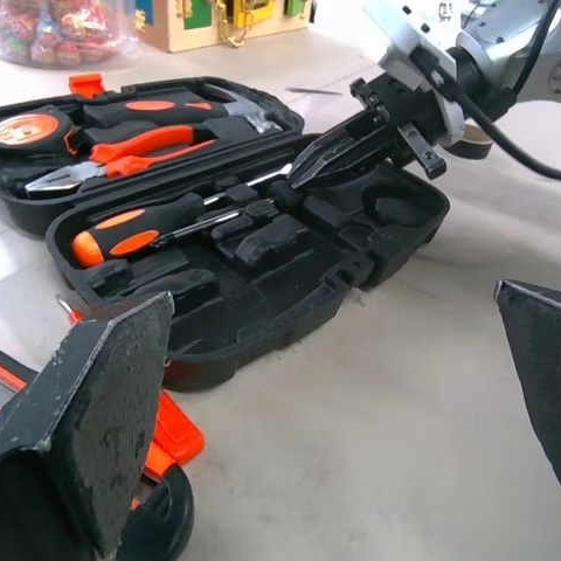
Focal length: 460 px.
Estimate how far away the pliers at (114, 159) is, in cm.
29.5
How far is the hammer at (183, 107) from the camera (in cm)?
33.5
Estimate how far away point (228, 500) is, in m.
0.16
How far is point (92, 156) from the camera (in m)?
0.28
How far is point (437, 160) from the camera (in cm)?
26.1
